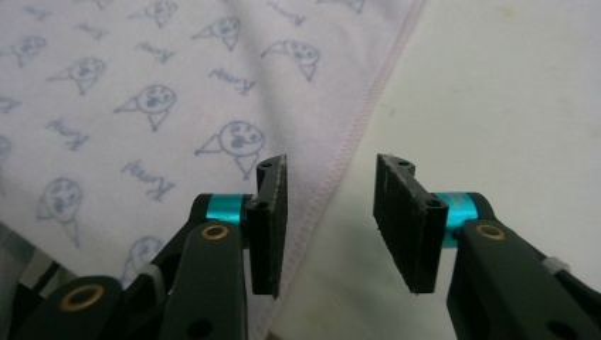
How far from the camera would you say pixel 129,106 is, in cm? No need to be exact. 16 cm
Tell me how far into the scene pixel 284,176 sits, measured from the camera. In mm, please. 97 mm
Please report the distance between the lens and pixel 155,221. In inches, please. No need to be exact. 5 in
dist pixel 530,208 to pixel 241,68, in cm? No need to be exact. 14 cm
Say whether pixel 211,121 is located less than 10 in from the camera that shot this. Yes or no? yes
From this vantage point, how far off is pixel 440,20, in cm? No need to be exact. 16 cm
